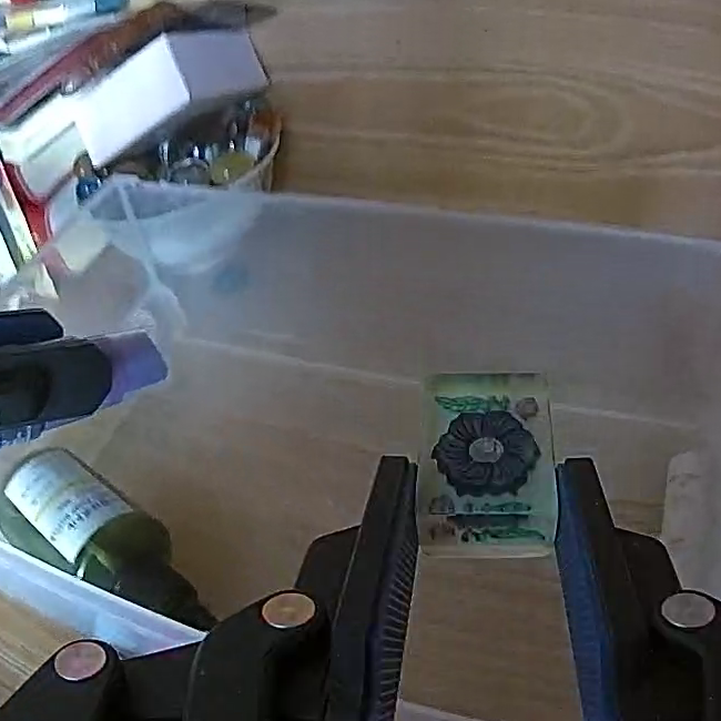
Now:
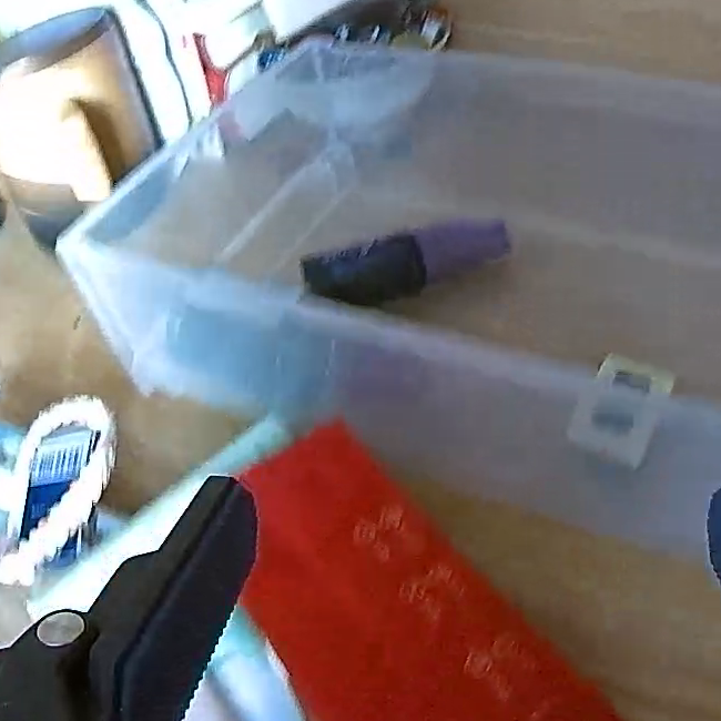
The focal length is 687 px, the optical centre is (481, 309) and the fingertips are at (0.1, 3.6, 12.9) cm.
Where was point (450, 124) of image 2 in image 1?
[283, 255]
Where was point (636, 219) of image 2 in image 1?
[492, 361]
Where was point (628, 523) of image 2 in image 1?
out of view
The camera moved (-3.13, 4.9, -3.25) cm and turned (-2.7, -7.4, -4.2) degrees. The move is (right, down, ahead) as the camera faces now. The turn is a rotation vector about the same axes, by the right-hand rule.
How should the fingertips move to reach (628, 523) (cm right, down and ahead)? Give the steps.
Match in image 1: out of view, so can't triangulate
Depth by eye ≈ 18.5 cm
Right of the camera ≈ 4.2 cm
Down from the camera ≈ 6.1 cm
From the fingertips = (right, down, depth) − fingertips = (4.2, 6.1, 18.5) − (0.1, 3.6, 12.9) = (4.1, 2.5, 5.6) cm
Between the fingers? no
